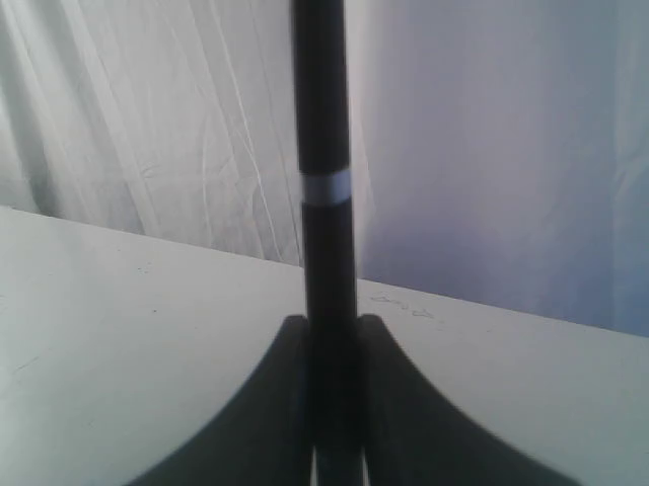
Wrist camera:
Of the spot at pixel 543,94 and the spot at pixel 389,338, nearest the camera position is the spot at pixel 389,338.
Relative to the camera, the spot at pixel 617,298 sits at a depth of 48 centimeters.
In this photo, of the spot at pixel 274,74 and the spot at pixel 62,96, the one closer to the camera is the spot at pixel 274,74.
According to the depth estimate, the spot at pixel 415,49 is 50 centimeters from the camera.
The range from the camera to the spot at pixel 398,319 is 48 centimeters.
